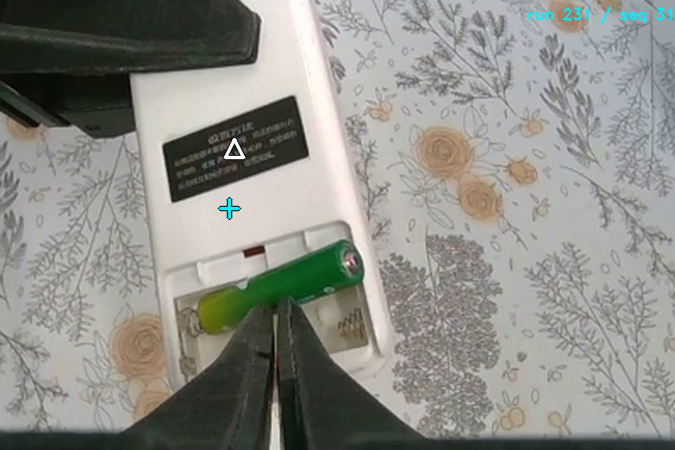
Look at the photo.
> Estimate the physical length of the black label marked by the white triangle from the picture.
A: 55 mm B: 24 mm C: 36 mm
C
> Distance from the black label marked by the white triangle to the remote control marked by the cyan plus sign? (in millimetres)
15 mm.
